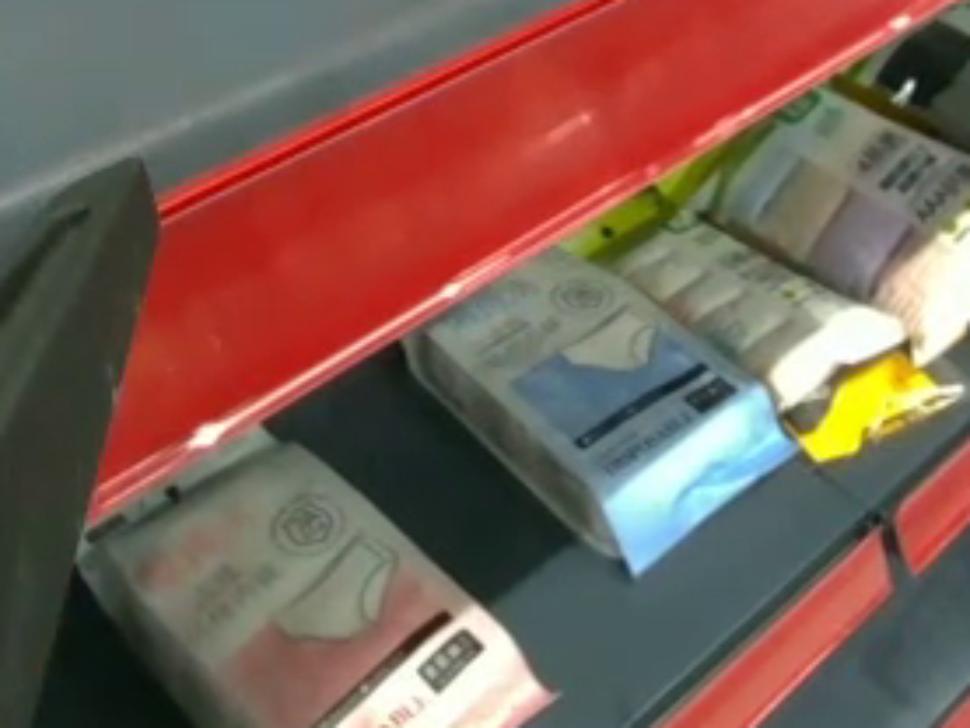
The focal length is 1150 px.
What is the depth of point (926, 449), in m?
0.649
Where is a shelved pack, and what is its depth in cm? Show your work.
Position in the image: (351, 680)
Opposite edges: (197, 719), (412, 545)
Apparent size = √((412 − 197)² + (719 − 545)²) = 277 px
Actual size ≈ 12.1 cm
Distance from the camera = focal length × actual size / apparent size = 1150 × 12.1 / 277 = 50.2 cm
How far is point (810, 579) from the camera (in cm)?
60.0
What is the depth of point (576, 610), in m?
0.575
